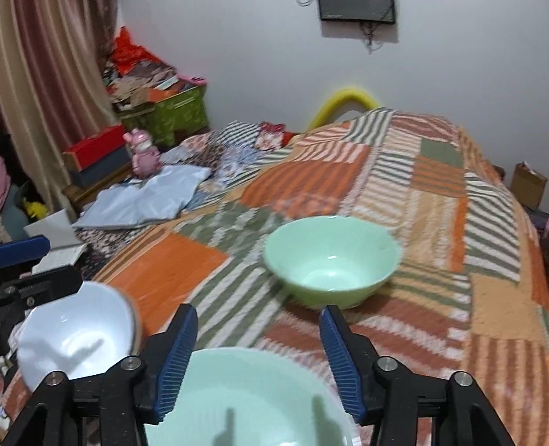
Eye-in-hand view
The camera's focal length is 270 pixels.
Let me know the depth of the surface at (35, 177). Reply in plain English.
=> I'd say 1115 mm.
From this vantage point, how far off is the surface at (406, 88)? Reply in plain English.
=> Roughly 1239 mm.
Point to a pink toy.
=> (144, 158)
